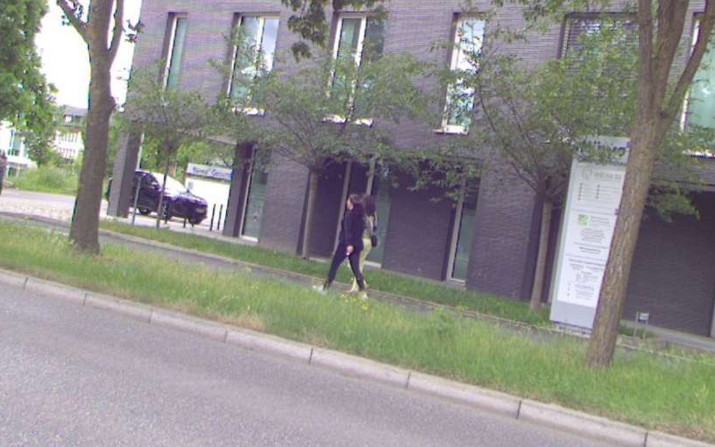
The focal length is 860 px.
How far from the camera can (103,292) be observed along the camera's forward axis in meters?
9.53

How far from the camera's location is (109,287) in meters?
9.63

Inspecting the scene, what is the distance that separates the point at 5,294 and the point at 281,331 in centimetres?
331

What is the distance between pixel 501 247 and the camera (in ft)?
62.3

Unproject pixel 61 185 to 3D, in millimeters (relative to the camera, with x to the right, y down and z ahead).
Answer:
(-13948, -1728, 39860)

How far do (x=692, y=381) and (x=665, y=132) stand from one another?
252 cm

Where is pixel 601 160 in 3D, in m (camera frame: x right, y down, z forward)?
(3.75, -0.94, 13.30)

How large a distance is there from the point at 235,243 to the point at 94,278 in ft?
36.8

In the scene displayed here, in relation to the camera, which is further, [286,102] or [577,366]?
[286,102]

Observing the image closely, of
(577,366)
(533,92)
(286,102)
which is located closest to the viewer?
(577,366)

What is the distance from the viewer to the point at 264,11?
2334 cm

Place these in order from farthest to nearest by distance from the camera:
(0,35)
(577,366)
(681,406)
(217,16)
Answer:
(0,35), (217,16), (577,366), (681,406)

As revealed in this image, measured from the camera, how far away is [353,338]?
26.9ft

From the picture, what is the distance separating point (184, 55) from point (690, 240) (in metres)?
14.7

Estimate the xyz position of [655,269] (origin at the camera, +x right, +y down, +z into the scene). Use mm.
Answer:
(6303, 927, 18462)

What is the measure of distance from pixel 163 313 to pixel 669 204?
842 centimetres

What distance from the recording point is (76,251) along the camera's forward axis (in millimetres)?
12507

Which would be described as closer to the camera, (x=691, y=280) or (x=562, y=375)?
(x=562, y=375)

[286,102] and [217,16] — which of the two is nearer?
[286,102]

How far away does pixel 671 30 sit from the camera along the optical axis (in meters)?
8.64

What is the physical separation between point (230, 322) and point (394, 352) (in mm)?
1783

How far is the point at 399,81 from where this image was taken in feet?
53.5

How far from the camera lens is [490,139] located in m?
16.7
